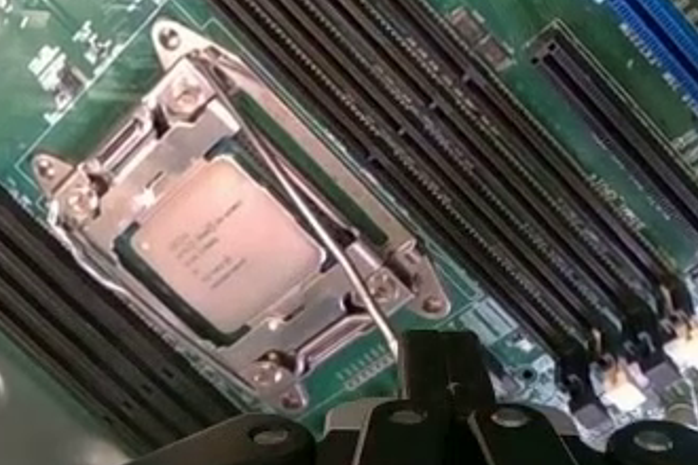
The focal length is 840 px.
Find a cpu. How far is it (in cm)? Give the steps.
Position in the image: (218, 239)
Edges: (164, 194), (276, 300)
Span in pixels = √((276 − 164)² + (300 − 194)²) = 154 px
Physical span ≈ 4.0 cm
Depth = focal length × physical span ÷ span in pixels = 840 × 4.0 ÷ 154 = 21.8 cm
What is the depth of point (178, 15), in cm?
20.3
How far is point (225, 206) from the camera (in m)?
0.212
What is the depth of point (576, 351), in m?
0.211
